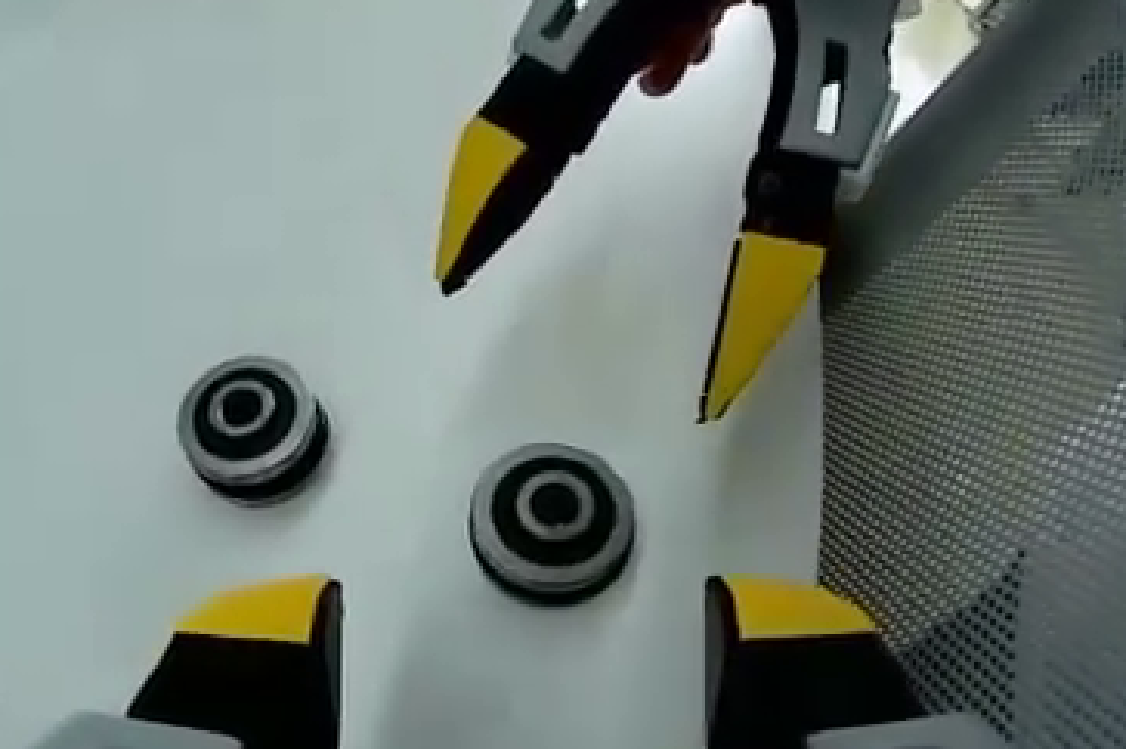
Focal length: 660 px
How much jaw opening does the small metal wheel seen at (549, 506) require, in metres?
0.040 m
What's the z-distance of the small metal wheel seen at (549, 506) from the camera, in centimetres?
15.9 cm
